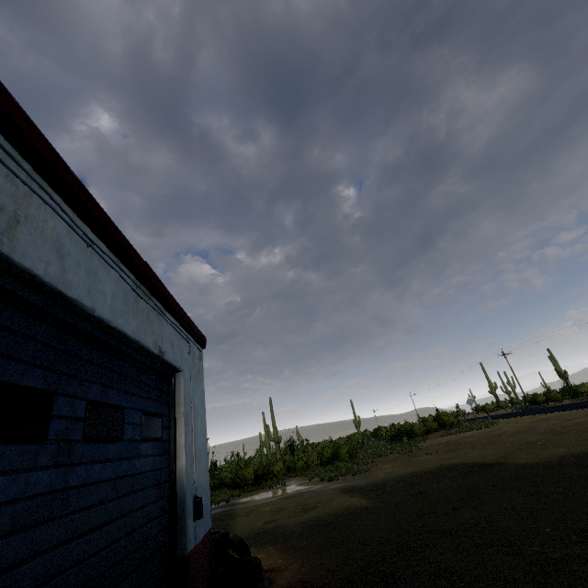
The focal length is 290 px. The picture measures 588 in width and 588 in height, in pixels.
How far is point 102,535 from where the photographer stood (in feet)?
8.25

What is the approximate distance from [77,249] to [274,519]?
438 inches

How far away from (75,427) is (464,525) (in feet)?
23.1

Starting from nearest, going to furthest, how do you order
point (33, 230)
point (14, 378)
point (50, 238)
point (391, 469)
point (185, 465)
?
point (14, 378)
point (33, 230)
point (50, 238)
point (185, 465)
point (391, 469)

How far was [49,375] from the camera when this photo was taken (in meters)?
2.22

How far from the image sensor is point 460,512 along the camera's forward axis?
21.6ft

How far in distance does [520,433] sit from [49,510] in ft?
75.7

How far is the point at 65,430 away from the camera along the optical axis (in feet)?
7.52

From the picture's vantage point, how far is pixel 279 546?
679 cm

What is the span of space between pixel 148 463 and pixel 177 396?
47.0 inches

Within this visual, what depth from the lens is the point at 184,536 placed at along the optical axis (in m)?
3.87

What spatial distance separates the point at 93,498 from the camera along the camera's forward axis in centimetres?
248

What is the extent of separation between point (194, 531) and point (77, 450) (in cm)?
280

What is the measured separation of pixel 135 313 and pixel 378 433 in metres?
54.4

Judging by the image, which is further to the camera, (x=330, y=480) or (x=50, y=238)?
(x=330, y=480)

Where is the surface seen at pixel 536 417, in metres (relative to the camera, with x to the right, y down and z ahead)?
(19.71, 10.06, 23.94)

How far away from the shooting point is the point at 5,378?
1.86 m

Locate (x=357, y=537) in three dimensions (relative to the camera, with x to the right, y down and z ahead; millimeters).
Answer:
(1367, 5202, 6293)

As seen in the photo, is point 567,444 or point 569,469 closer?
point 569,469

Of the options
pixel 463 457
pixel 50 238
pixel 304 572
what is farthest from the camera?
pixel 463 457

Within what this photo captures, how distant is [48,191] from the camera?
226cm

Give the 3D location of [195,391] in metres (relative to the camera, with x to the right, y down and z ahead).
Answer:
(-1.80, 1.78, 5.35)

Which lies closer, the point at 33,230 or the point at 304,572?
the point at 33,230
